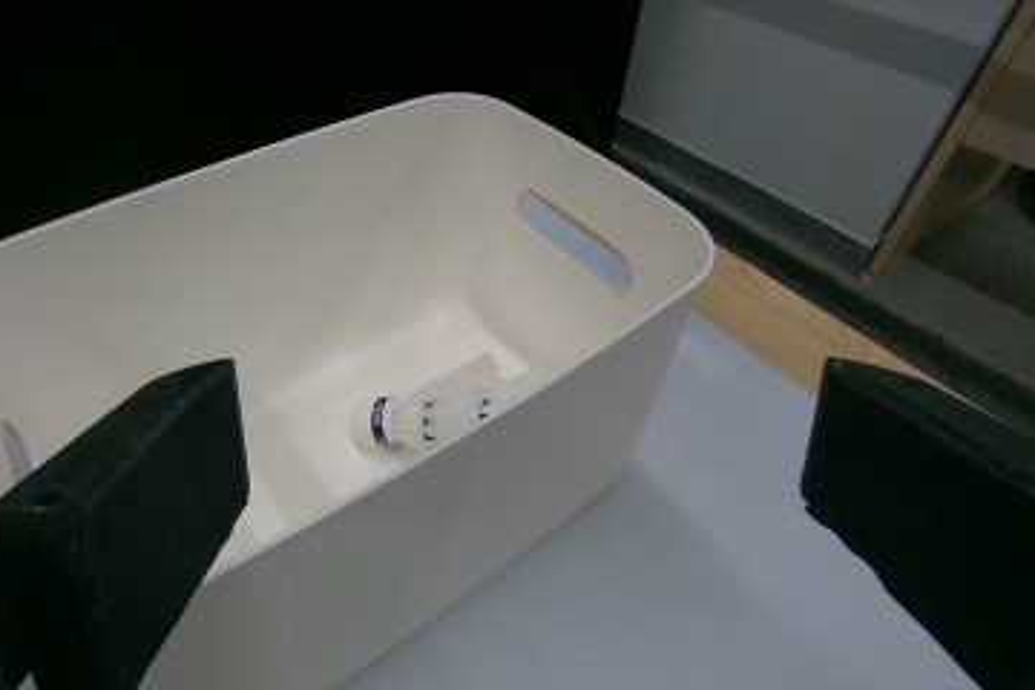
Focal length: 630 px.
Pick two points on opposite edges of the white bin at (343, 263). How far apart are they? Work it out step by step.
Real size: about 22.1 cm
Edge pixels: (250, 152), (415, 627)
Size in pixels = sqrt((415 - 250)^2 + (627 - 152)^2) = 503 px
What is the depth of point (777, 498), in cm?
32.4
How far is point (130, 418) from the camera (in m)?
0.073
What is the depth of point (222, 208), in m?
0.288
